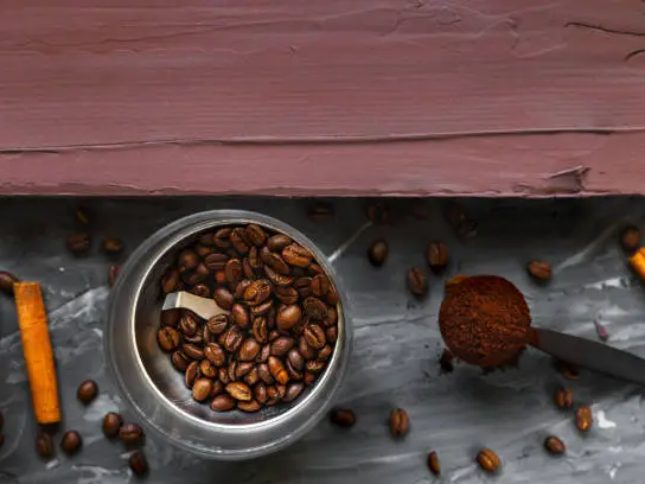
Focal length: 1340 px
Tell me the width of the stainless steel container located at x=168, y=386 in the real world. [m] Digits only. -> 0.095
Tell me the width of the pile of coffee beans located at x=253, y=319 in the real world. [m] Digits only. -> 0.071
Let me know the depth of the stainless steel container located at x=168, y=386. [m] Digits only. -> 0.546
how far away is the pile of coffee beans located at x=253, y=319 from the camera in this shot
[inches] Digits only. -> 21.3
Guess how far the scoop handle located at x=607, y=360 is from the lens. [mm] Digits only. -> 546
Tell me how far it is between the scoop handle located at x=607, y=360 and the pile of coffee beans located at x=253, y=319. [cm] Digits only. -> 14.5
